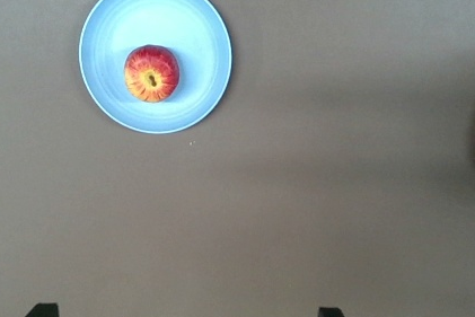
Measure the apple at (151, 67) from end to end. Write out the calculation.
Real size ≈ 6.9 cm
Edges: (151, 45), (151, 102)
Size in the image = 102 - 45 = 57 px
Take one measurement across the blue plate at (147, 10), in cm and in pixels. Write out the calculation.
Real size ≈ 20.1 cm
Edges: (79, 55), (231, 55)
Size in the image = 231 - 79 = 152 px
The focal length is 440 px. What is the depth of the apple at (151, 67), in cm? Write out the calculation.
Distance from the camera = focal length · real size / size in the image = 440 · 6.9 / 57 = 53.3 cm
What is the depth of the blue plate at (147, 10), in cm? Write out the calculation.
Distance from the camera = focal length · real size / size in the image = 440 · 20.1 / 152 = 58.2 cm
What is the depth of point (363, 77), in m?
0.604
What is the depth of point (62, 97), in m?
0.612
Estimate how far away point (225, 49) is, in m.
0.575
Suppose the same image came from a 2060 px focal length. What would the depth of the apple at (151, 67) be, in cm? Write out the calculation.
Distance from the camera = focal length · real size / size in the image = 2060 · 6.9 / 57 = 249.4 cm
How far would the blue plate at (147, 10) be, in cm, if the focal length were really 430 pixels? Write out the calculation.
Distance from the camera = focal length · real size / size in the image = 430 · 20.1 / 152 = 56.9 cm
